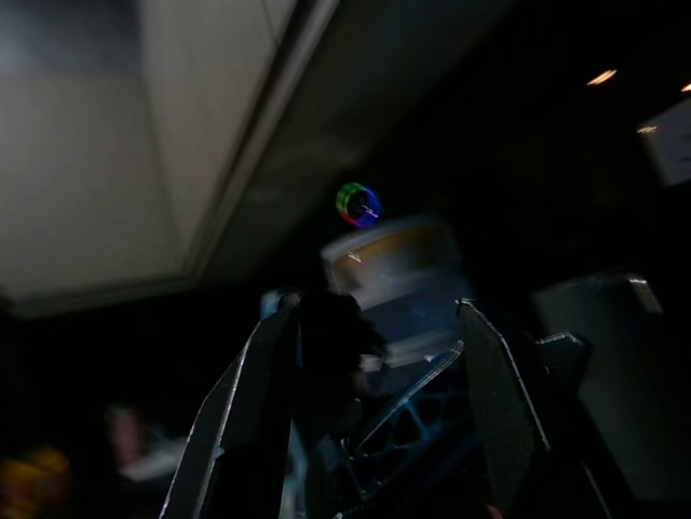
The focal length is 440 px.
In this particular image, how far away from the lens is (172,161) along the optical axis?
3.103ft

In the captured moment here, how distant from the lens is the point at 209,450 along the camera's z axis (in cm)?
6.6

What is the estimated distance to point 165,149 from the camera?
3.154 feet

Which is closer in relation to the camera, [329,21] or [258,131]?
[329,21]

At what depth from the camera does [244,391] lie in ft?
0.242

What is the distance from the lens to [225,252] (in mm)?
957

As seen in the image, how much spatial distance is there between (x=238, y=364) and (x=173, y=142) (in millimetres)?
921

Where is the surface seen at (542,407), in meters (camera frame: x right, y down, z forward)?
(0.032, 0.026, 0.071)

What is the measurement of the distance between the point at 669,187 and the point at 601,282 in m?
0.133

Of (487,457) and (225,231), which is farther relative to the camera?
(225,231)

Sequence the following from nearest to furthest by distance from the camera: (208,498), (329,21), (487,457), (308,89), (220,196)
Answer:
(208,498), (487,457), (329,21), (308,89), (220,196)

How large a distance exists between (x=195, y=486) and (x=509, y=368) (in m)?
0.055

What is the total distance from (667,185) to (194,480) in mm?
572

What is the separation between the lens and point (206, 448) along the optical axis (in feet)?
0.218

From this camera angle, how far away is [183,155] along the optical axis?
0.876m

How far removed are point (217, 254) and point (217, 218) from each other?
0.142 metres

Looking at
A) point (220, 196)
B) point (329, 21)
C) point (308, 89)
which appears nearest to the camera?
point (329, 21)

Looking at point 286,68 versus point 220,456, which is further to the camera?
point 286,68

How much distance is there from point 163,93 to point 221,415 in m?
0.951

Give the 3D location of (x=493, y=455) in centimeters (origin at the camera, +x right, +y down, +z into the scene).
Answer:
(2.8, 3.9, 8.1)

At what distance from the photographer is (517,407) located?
0.241 feet

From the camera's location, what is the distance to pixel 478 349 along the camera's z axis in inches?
3.70

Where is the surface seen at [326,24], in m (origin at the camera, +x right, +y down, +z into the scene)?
(-0.017, -0.207, 0.405)
